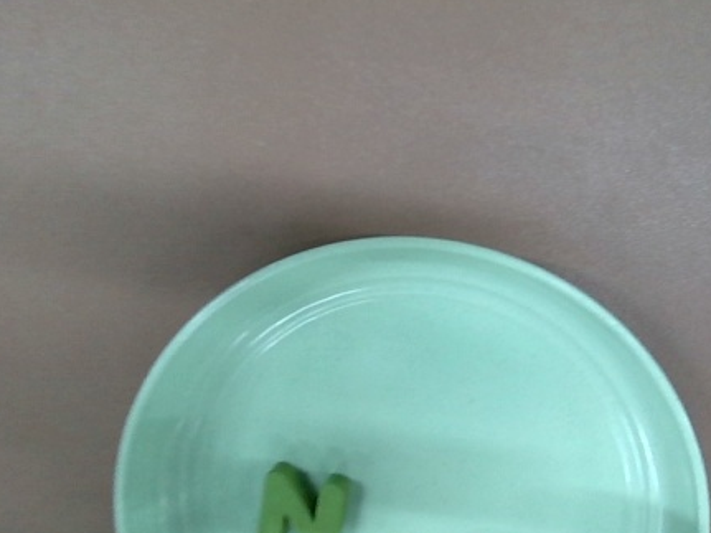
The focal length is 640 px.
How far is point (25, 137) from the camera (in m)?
0.217
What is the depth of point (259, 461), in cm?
23.3
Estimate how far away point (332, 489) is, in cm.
22.7
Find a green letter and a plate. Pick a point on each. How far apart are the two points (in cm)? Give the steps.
Green letter: pixel (292, 502), depth ≈ 22.9 cm
Plate: pixel (494, 416), depth ≈ 22.4 cm
Gap across the image ≈ 7.8 cm
Depth gap = 22.9 − 22.4 = 0.5 cm
Total distance = √(gap across the image² + depth gap²) = √(7.8² + 0.5²) = 7.8 cm
